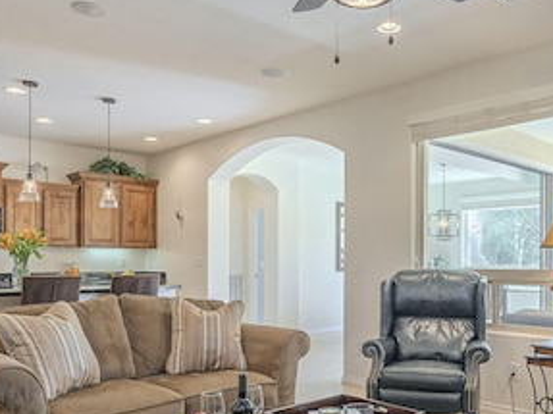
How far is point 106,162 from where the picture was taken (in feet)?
26.3

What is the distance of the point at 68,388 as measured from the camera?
2.97m

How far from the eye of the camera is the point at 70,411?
2658 mm

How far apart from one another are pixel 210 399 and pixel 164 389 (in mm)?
1012

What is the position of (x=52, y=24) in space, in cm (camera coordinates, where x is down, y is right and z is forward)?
(-120, -144, 414)

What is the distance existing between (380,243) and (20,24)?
317 cm

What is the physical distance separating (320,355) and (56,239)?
3.69 metres

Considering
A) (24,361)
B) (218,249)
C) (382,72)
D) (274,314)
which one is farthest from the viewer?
(274,314)

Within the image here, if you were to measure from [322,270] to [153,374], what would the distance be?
6073 mm

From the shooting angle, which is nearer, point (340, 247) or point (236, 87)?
point (236, 87)

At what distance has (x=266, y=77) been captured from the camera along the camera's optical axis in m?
5.04

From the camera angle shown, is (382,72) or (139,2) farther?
(382,72)

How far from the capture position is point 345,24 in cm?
385

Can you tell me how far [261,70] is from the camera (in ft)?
15.9

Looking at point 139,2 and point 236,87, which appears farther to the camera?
point 236,87

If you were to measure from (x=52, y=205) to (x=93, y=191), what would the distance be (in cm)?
51

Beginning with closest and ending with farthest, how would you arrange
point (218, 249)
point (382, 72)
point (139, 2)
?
point (139, 2)
point (382, 72)
point (218, 249)

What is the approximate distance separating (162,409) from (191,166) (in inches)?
210

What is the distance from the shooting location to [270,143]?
666 cm

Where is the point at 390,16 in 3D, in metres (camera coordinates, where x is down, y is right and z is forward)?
(-1.22, 0.75, 3.70)

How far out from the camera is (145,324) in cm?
357

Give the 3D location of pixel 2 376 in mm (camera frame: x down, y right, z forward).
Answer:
(707, -1105, 2482)

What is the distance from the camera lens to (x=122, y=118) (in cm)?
668
